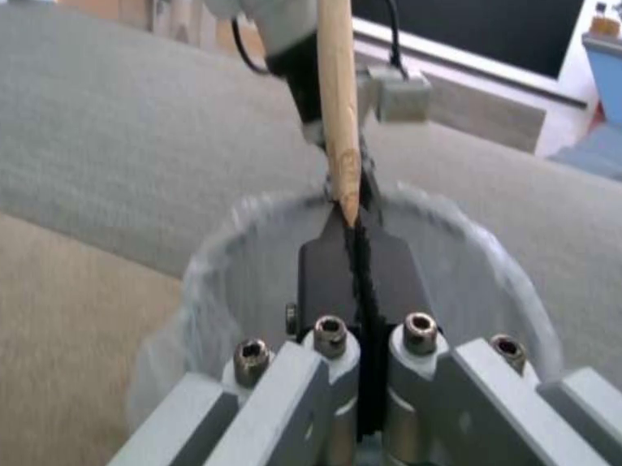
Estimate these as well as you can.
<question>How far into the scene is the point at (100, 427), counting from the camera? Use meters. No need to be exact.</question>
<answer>0.52</answer>
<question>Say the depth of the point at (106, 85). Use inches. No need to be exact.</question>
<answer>65</answer>
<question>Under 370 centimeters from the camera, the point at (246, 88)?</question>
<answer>Yes.</answer>
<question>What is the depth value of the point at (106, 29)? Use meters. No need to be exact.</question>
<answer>2.40</answer>
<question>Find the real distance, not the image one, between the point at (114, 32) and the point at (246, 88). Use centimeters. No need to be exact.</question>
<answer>96</answer>
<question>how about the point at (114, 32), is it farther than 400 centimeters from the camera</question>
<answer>No.</answer>
